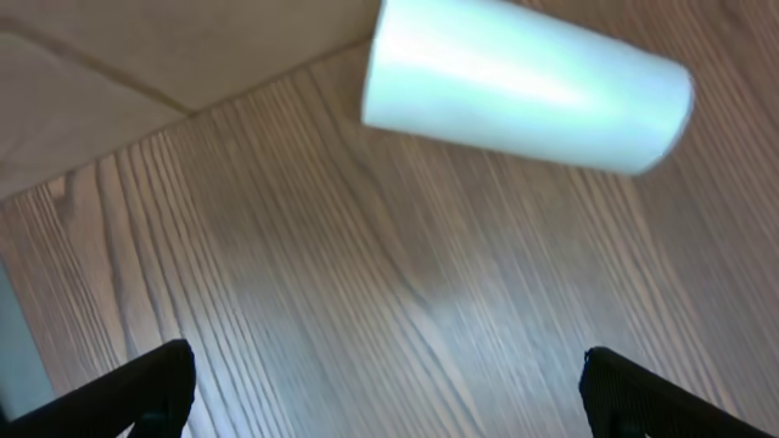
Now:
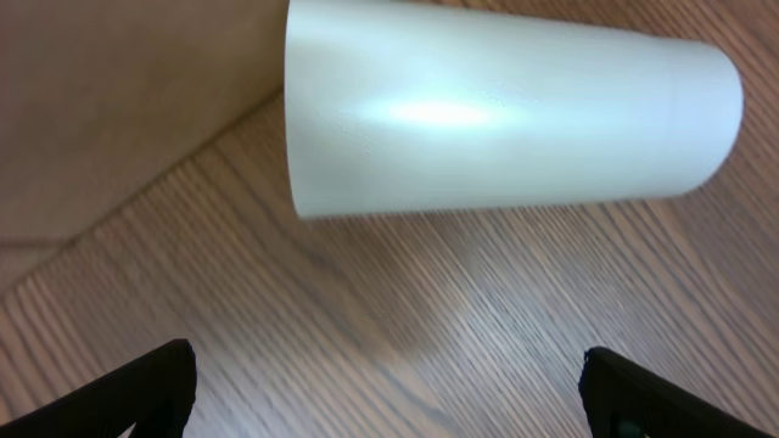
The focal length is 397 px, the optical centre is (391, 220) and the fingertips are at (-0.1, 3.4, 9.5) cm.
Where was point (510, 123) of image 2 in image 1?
[517, 88]
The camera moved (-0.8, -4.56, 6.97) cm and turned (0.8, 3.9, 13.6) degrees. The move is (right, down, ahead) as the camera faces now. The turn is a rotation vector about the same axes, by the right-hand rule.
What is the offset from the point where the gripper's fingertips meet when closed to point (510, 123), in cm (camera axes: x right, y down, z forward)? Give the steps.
Match in image 1: (517, 88)
Lens distortion: small
Without the rotation = (517, 88) rotated by (-0.8, -3.9, -13.6) degrees = (455, 74)
Parallax in x = 455 − 510 = -55 px
Pixels from centre = 455 − 391 = 64 px
Depth = (focal length × move right − pixels from centre × move ahead) / parallax = (397 × (-0.8) − 64 × 6.97) / (-55) = (-317.6 − 446.08) / (-55) = -763.68 / (-55) = 13.9 cm
Right of the camera = (x − centre x) × depth / focal length = (510 − 391) × 13.9 / 397 = 4.2 cm
Down from the camera = (y − centre y) × depth / focal length = (123 − 220) × 13.9 / 397 = -3.4 cm
From the fingertips = (right, down, depth) − fingertips = (4.2, -3.4, 13.9) − (-0.1, 3.4, 9.5) = (4.3, -6.8, 4.4) cm
Is that point where the fingertips would close? no
